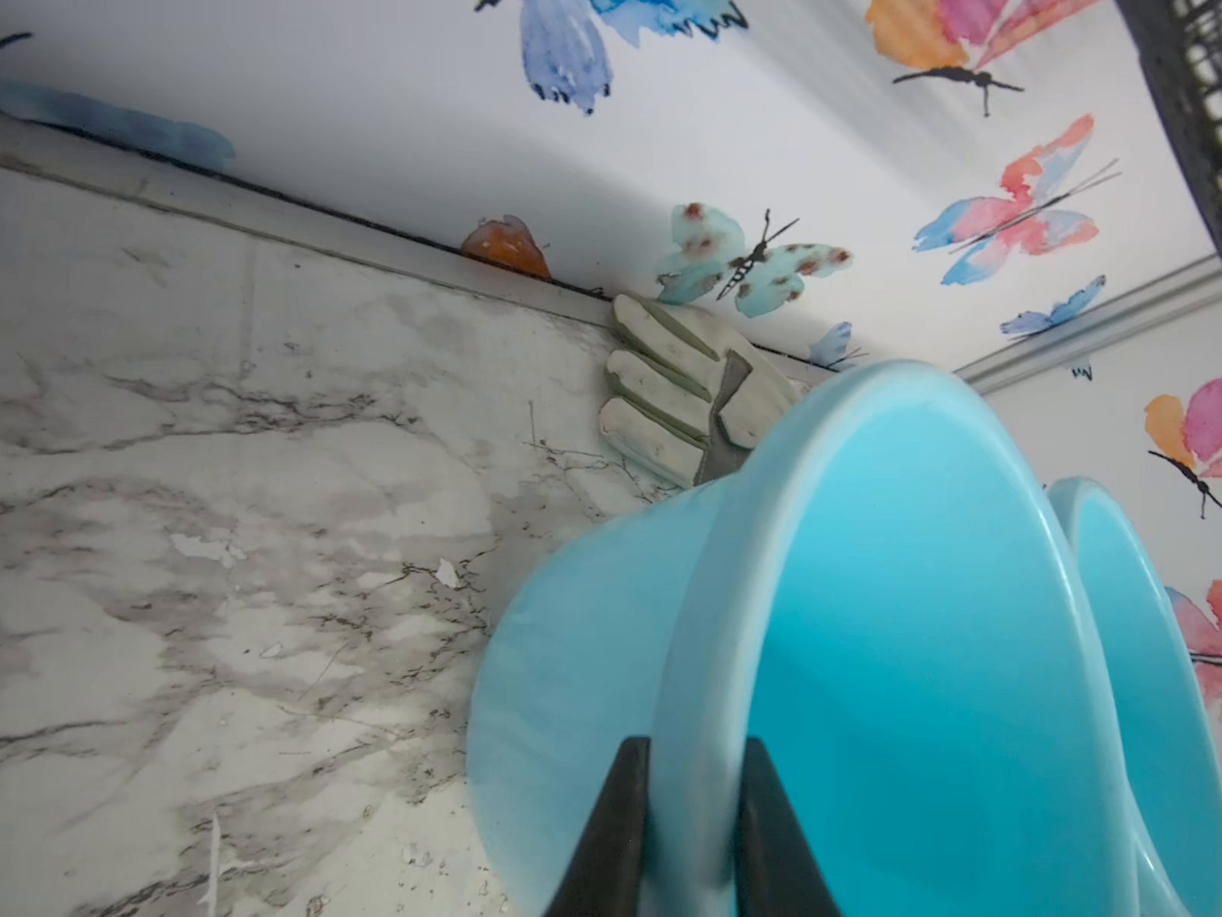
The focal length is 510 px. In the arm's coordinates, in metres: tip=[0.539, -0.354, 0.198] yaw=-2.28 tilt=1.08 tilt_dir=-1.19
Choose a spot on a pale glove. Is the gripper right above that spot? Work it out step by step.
Pale glove: pixel (682, 389)
Where the gripper would land: (414, 738)
Gap right in the picture ≈ 0.131 m
Gap up in the picture ≈ 0.205 m
Picture right, in the arm's axes = (cos(yaw), sin(yaw)) = (cos(-2.28), sin(-2.28)) = (-0.651, -0.759)
Picture up, in the arm's axes = (-sin(yaw), cos(yaw)) = (0.759, -0.651)
Move = gap right · picture right + gap up · picture up = 0.131 · (-0.651, -0.759) + 0.205 · (0.759, -0.651) = (0.070, -0.233) m
New position = tip + move = (0.539, -0.354) + (0.070, -0.233) = (0.609, -0.587) m
Length of the move = √(0.070² + (-0.233)²) = 0.243 m
Lined up (within 0.02 m)? 0.243 ≥ 0.02, so no
